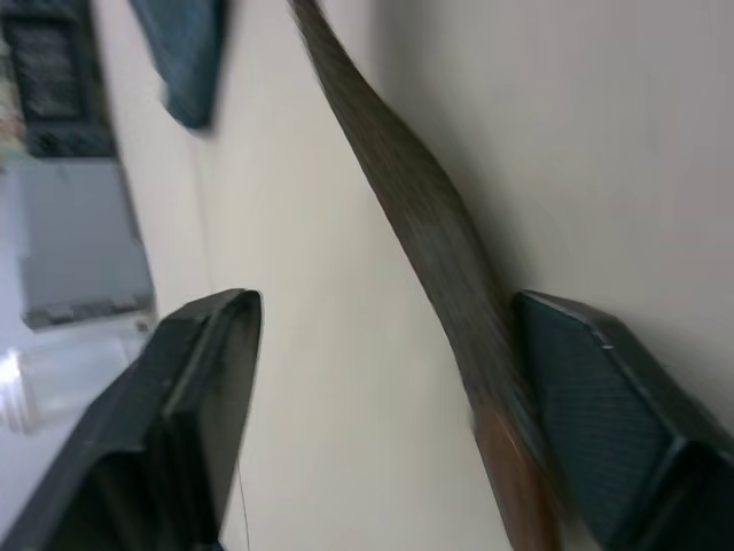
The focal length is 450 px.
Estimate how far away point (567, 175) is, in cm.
8.5
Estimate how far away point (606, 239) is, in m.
0.082
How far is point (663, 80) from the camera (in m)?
0.068
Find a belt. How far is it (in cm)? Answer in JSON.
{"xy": [436, 240], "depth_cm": 8.9}
